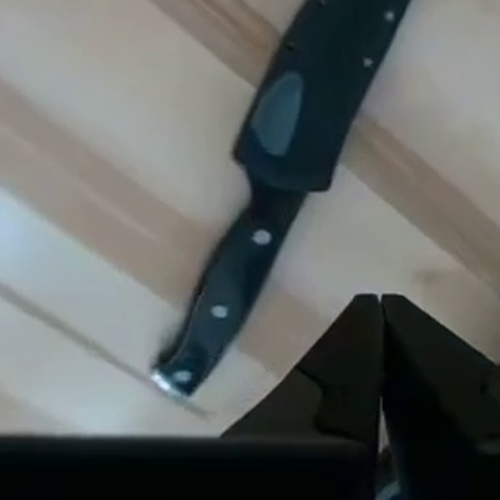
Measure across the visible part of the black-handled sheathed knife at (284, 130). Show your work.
Physical size ≈ 3.2 cm
Edges: (249, 115), (340, 155)
Size in the image = √((340 − 249)² + (155 − 115)²) = 99 px
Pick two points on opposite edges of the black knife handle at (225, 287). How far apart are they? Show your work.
Physical size ≈ 2.1 cm
Edges: (203, 276), (253, 301)
Size in the image = √((253 − 203)² + (301 − 276)²) = 56 px
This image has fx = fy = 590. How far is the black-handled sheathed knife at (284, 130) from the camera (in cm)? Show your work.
Distance from the camera = focal length × physical size / size in the image = 590 × 3.2 / 99 = 19.1 cm
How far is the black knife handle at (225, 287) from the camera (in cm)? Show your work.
Distance from the camera = focal length × physical size / size in the image = 590 × 2.1 / 56 = 22.1 cm
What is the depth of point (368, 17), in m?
0.172
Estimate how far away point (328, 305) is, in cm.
23.1
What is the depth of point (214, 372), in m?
0.248
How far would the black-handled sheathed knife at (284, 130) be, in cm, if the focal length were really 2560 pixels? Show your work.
Distance from the camera = focal length × physical size / size in the image = 2560 × 3.2 / 99 = 82.7 cm
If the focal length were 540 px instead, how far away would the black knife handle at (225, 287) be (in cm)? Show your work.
Distance from the camera = focal length × physical size / size in the image = 540 × 2.1 / 56 = 20.2 cm
